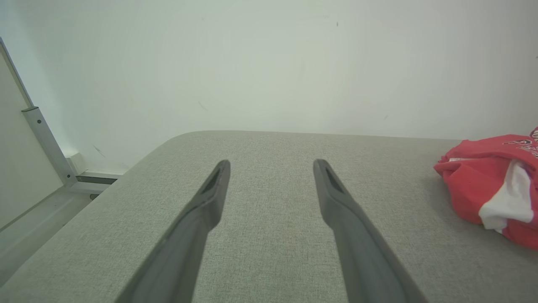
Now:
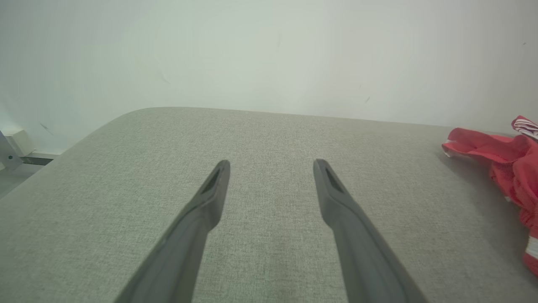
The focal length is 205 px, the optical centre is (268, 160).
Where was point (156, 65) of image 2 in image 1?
[197, 96]
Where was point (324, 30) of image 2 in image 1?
[342, 59]
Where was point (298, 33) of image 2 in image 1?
[319, 63]
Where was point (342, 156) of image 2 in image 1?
[365, 169]
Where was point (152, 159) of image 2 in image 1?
[207, 173]
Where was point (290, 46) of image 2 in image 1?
[312, 75]
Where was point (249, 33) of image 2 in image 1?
[276, 65]
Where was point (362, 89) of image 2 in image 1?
[379, 109]
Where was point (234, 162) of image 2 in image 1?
[273, 175]
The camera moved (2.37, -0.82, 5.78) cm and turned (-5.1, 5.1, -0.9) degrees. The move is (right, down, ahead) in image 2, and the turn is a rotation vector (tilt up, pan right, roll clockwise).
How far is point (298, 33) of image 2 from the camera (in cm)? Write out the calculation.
Same point in image 1: (319, 63)
Lens distortion: small
With the camera's turn undone = (319, 63) rotated by (5.1, -5.1, 0.9) degrees = (304, 42)
Disparity in y = 42 − 33 = 9 px, too small to triangulate
Estimated depth ≈ 49.6 cm
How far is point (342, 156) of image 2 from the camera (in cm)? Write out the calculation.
Same point in image 1: (365, 169)
Lens distortion: small
With the camera's turn undone = (365, 169) rotated by (5.1, -5.1, 0.9) degrees = (343, 152)
Disparity in y = 152 − 156 = -4 px, too small to triangulate
Estimated depth ≈ 29.0 cm
